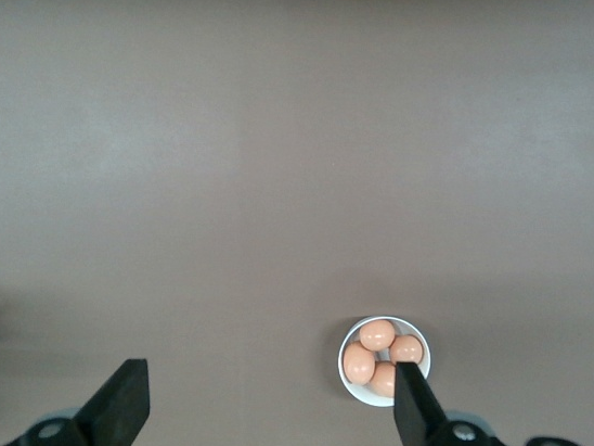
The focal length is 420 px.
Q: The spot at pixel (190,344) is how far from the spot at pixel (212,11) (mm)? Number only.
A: 450
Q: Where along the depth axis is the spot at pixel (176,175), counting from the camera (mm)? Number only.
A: 566
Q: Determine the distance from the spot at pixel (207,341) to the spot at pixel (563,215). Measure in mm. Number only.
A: 517
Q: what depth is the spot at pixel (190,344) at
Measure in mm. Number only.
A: 582
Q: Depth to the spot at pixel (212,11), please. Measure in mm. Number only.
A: 550
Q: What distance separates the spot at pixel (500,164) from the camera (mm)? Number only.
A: 560
